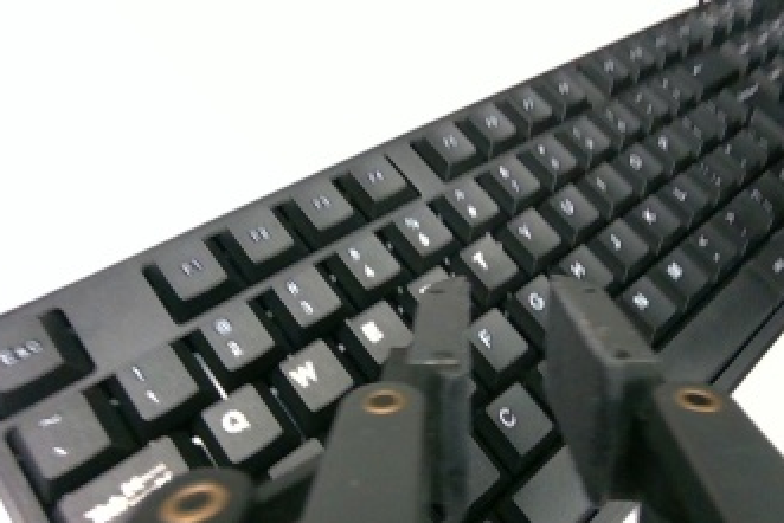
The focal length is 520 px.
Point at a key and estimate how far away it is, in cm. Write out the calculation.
Location: (69, 436)
Edge pixels: (46, 402), (92, 477)
Span in the image = sqrt((92 - 46)^2 + (477 - 402)^2) = 88 px
Real span ≈ 1.9 cm
Depth = focal length * real span / span in the image = 520 * 1.9 / 88 = 11.2 cm
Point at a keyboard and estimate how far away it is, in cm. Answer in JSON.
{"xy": [690, 143], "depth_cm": 19.6}
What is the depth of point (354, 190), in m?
0.153
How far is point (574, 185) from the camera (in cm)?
17.5
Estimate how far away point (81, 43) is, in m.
0.186
